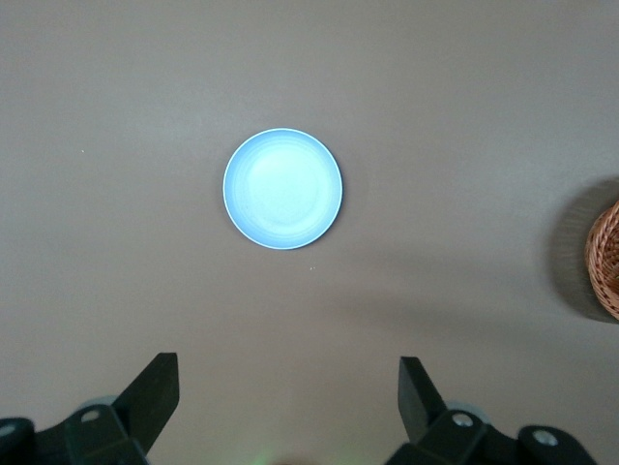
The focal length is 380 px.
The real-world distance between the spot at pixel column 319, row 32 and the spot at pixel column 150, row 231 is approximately 446 mm.
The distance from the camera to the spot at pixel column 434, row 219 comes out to 635 mm.
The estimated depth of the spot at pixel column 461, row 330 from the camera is 657 mm.
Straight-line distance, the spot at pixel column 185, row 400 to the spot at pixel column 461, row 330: 527 mm.
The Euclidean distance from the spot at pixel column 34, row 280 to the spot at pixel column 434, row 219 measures 737 mm.
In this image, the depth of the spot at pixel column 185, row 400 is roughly 706 mm.
